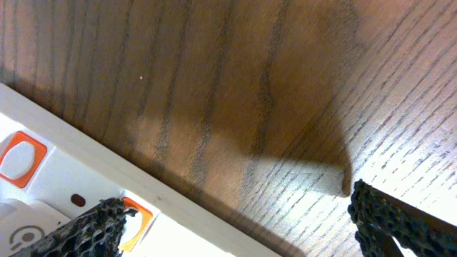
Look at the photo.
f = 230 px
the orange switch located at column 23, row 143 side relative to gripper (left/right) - Left
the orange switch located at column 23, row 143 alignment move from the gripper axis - Left by 90 mm, then up by 23 mm
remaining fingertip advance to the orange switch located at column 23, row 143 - 17 mm
